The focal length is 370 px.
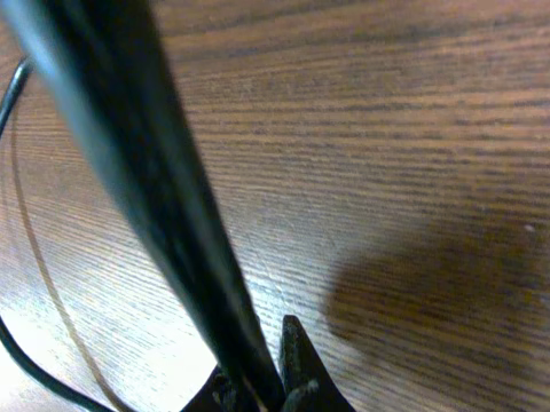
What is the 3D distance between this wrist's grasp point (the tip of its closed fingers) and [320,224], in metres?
0.033

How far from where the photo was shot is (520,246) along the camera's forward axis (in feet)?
0.244

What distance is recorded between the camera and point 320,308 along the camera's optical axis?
0.103m

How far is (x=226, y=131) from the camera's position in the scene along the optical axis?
0.382 ft

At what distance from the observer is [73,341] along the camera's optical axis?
0.193 m

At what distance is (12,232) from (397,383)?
0.237 meters

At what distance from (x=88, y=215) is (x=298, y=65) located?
4.89 inches

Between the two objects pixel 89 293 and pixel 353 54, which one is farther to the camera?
pixel 89 293

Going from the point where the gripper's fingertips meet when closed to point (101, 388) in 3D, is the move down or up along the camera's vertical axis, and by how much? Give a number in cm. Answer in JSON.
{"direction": "down", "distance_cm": 5.6}

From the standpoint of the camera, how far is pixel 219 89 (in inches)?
4.58

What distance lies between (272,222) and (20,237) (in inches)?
7.41

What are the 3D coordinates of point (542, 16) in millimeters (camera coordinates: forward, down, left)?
(68, -35, -50)

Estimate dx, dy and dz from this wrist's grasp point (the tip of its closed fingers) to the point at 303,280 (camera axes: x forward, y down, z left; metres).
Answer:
(0.011, -0.013, -0.009)

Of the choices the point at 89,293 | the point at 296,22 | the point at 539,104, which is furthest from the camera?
the point at 89,293

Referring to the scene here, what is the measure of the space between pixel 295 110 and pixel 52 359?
8.20 inches

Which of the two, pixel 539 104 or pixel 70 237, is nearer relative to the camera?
pixel 539 104

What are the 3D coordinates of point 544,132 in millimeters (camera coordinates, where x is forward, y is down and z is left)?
(70, -14, -51)

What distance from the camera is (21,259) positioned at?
0.732ft

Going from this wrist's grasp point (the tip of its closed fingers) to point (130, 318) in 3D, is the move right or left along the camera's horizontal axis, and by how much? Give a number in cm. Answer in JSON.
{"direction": "left", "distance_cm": 6.2}

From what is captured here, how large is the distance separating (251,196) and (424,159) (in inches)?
2.01

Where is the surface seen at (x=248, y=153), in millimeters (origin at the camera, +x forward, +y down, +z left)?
(112, -16, 8)

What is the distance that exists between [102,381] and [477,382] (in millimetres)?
169

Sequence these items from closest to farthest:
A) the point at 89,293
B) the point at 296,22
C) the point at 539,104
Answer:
the point at 539,104 < the point at 296,22 < the point at 89,293

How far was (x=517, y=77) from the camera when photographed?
0.072m

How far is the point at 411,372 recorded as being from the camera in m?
0.090

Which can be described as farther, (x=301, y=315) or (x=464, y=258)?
(x=301, y=315)

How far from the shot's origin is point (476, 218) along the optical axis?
0.078 meters
